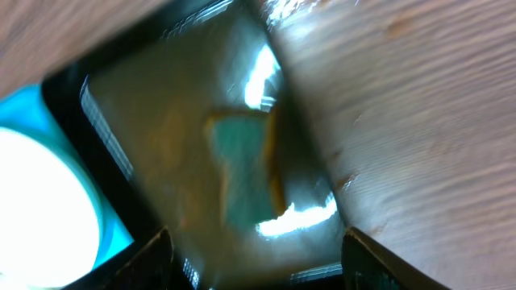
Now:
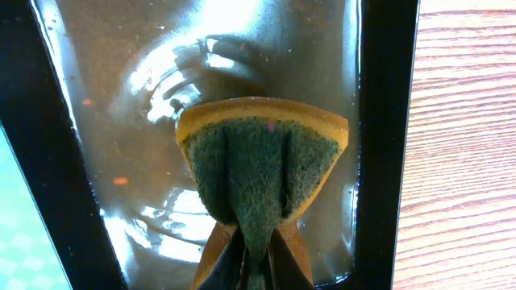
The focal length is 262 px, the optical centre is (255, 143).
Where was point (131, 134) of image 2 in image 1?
[165, 187]
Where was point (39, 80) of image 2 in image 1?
[111, 171]
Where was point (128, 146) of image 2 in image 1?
[166, 194]
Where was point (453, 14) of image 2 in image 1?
[358, 41]
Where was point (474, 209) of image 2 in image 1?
[465, 191]
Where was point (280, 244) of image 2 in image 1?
on the gripper
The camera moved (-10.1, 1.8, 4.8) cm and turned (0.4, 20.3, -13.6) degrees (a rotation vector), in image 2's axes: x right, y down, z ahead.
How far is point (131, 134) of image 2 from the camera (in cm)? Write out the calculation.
Match in image 1: (165, 187)
Lens distortion: small
Corrected for the turn = (165, 187) rotated by (-0.4, -20.3, 13.6) degrees = (31, 159)
Shift in x = 31 - 131 = -100 px
Pixels from centre = 31 - 255 = -224 px
Depth = (focal length * move right - pixels from centre * move ahead) / shift = (262 * (-10.1) - (-224) * 4.8) / (-100) = (-2646.2 - (-1075.2)) / (-100) = -1571 / (-100) = 15.7 cm
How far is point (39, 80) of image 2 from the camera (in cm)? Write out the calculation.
Match in image 1: (111, 171)
Lens distortion: small
Corrected for the turn = (111, 171) rotated by (-0.4, -20.3, 13.6) degrees = (-51, 123)
Shift in x = -51 - 39 = -90 px
Pixels from centre = -51 - 255 = -306 px
Depth = (focal length * move right - pixels from centre * move ahead) / shift = (262 * (-10.1) - (-306) * 4.8) / (-90) = (-2646.2 - (-1468.8)) / (-90) = -1177.4 / (-90) = 13.1 cm
